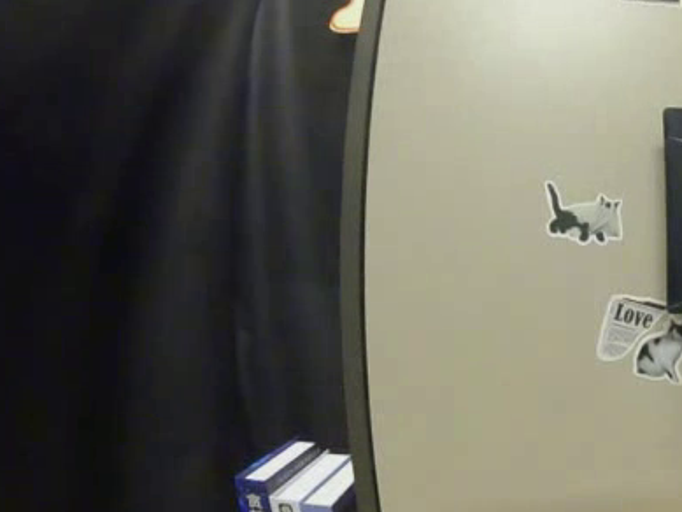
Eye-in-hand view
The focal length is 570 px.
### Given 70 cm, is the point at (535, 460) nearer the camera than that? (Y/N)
Y

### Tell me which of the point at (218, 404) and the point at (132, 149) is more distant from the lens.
the point at (218, 404)

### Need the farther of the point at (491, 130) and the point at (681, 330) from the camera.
the point at (491, 130)

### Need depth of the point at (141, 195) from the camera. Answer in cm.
71.8 cm

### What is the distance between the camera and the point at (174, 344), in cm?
75.8 cm

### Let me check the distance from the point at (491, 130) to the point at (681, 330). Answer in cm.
19.4 cm

